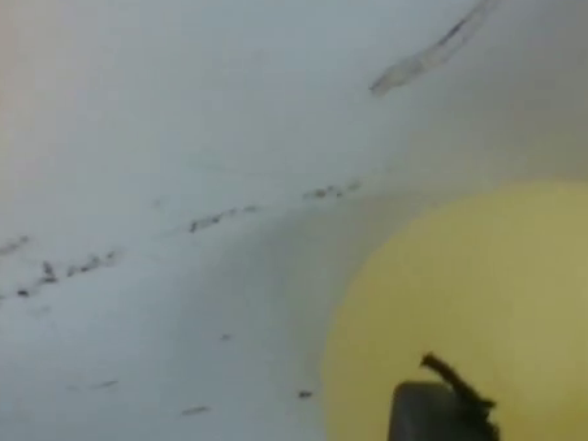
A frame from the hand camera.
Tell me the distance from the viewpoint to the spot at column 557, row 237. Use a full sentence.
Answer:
The range from the camera to the spot at column 557, row 237 is 13.3 centimeters.
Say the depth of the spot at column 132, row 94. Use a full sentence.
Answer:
The z-distance from the camera to the spot at column 132, row 94 is 15.7 centimeters.
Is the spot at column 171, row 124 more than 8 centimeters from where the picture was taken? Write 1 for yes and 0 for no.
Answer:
1
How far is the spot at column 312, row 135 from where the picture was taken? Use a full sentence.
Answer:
The spot at column 312, row 135 has a depth from the camera of 16.0 centimeters.
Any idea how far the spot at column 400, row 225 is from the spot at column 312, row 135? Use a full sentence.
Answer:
Taking depth into account, the spot at column 400, row 225 and the spot at column 312, row 135 are 1.7 centimeters apart.
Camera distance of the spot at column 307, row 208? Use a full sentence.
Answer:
The camera depth at the spot at column 307, row 208 is 16.2 centimeters.
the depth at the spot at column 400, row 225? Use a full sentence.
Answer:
From the lens, the spot at column 400, row 225 is about 16.3 centimeters away.
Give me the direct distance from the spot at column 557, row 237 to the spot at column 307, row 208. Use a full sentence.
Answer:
Taking depth into account, the spot at column 557, row 237 and the spot at column 307, row 208 are 4.0 centimeters apart.
